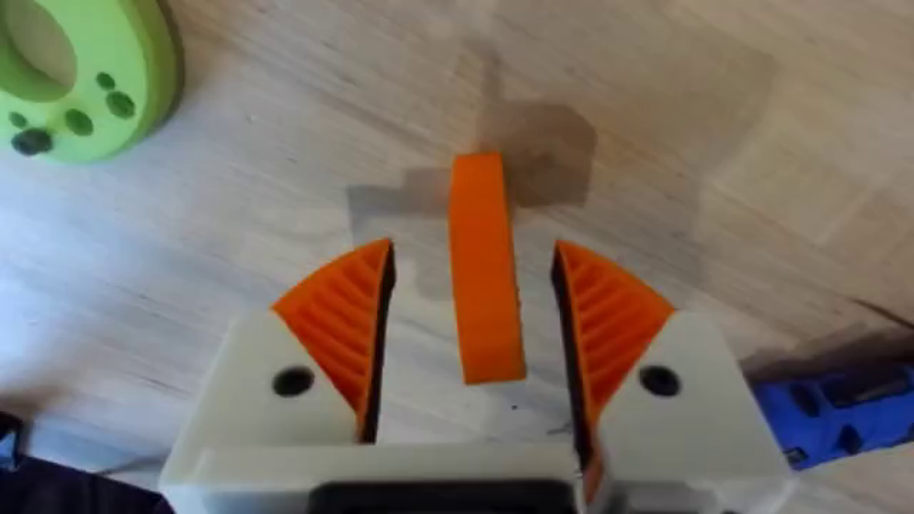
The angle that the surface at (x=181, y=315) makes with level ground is 0 deg.
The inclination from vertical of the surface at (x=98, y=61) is 89 deg.
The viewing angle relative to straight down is 34 deg.
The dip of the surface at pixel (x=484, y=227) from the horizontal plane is 66 deg.
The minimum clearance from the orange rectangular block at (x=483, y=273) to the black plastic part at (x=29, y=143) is 5.8 inches.
